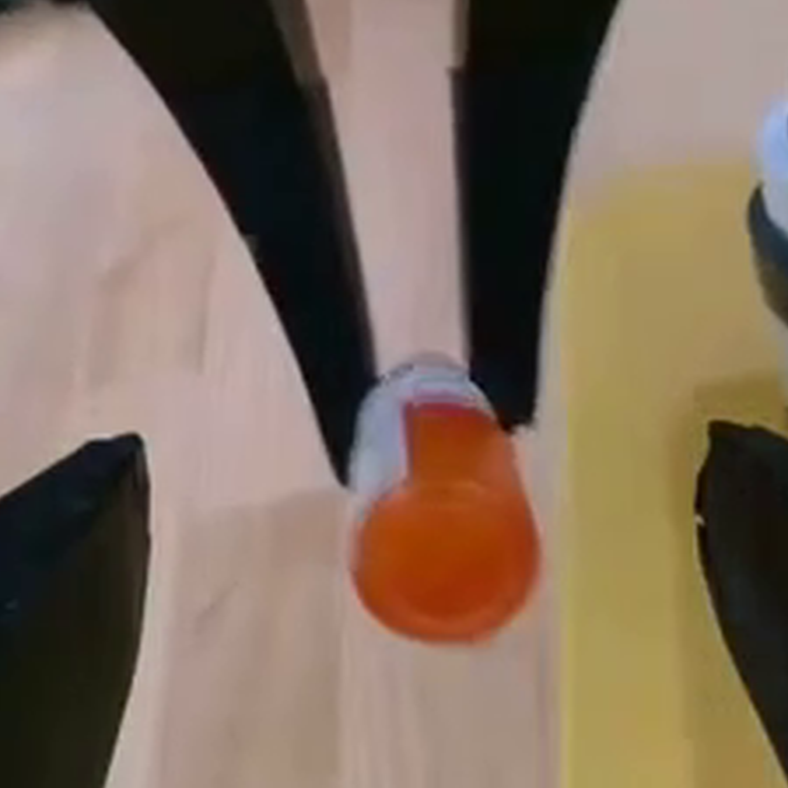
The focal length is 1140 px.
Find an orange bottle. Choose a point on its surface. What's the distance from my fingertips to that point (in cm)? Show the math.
Where the fingertips would meet: pixel (415, 458), depth ≈ 11.0 cm
Orange bottle: pixel (446, 548), depth ≈ 11.7 cm
Forward = object depth - fingertip depth = 11.7 - 11.0 = 0.7 cm
Right of the fingertips ≈ 0.4 cm
Down from the fingertips ≈ 1.1 cm
Total distance = sqrt(forward^2 + right^2 + down^2) = sqrt(0.7^2 + 0.4^2 + 1.1^2) = 1.4 cm
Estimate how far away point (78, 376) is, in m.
0.360
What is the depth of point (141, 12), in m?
0.128
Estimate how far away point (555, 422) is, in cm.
28.1
